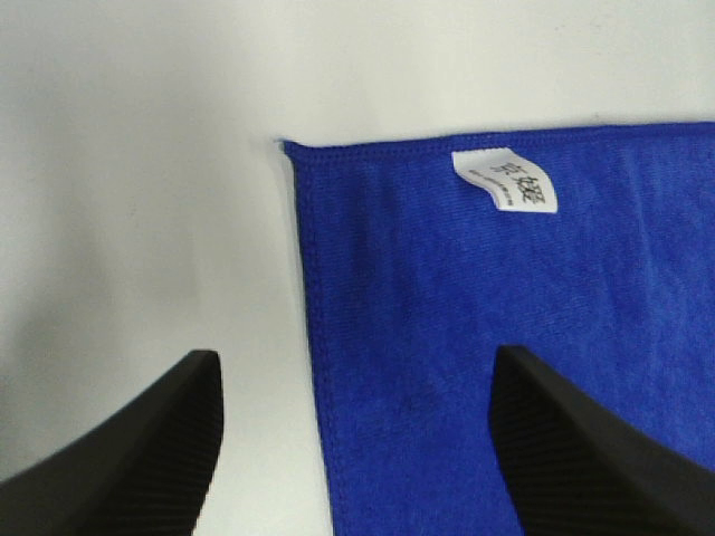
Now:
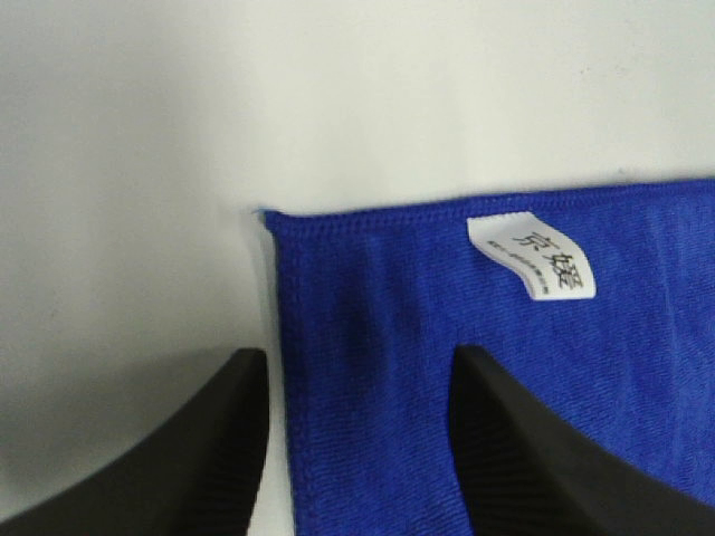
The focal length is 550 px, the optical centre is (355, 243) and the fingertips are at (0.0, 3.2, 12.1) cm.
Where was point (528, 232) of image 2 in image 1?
[504, 163]
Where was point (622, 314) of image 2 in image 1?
[599, 240]
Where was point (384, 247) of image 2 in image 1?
[381, 173]
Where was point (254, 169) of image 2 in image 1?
[273, 108]
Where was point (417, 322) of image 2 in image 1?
[410, 236]
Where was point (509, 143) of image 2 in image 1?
[490, 90]
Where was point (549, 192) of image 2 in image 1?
[525, 131]
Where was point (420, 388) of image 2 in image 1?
[414, 289]
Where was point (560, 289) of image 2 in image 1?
[523, 203]
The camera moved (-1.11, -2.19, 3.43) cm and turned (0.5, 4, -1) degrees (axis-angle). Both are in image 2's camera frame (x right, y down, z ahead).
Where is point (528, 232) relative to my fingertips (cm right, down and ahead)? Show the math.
Same point in image 1: (504, 163)
Lens distortion: small
Corrected for the turn = (504, 163) rotated by (-0.5, -4, 1) degrees = (465, 171)
Parallax in x = 465 - 528 = -63 px
Pixels from centre = 465 - 355 = 110 px
Depth = (focal length × move right - pixels from centre × move ahead) / parallax = (550 × (-1.11) - 110 × 3.43) / (-63) = (-610.5 - 377.3) / (-63) = -987.8 / (-63) = 15.7 cm
Right of the camera = (x - centre x) × depth / focal length = (528 - 355) × 15.7 / 550 = 4.9 cm
Down from the camera = (y - centre y) × depth / focal length = (232 - 243) × 15.7 / 550 = -0.3 cm
Offset = (right, down, depth) - fingertips = (4.9, -0.3, 15.7) - (0.0, 3.2, 12.1) = (4.9, -3.5, 3.6) cm
Between the fingers? no
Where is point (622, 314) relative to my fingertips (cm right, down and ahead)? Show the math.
Same point in image 1: (599, 240)
Lens distortion: small
Corrected for the turn = (599, 240) rotated by (-0.5, -4, 1) degrees = (554, 249)
Parallax in x = 554 - 622 = -68 px
Pixels from centre = 554 - 355 = 199 px
Depth = (focal length × move right - pixels from centre × move ahead) / parallax = (550 × (-1.11) - 199 × 3.43) / (-68) = (-610.5 - 682.57) / (-68) = -1293.07 / (-68) = 19.0 cm
Right of the camera = (x - centre x) × depth / focal length = (622 - 355) × 19.0 / 550 = 9.2 cm
Down from the camera = (y - centre y) × depth / focal length = (314 - 243) × 19.0 / 550 = 2.5 cm
Offset = (right, down, depth) - fingertips = (9.2, 2.5, 19.0) - (0.0, 3.2, 12.1) = (9.2, -0.7, 6.9) cm
Between the fingers? no
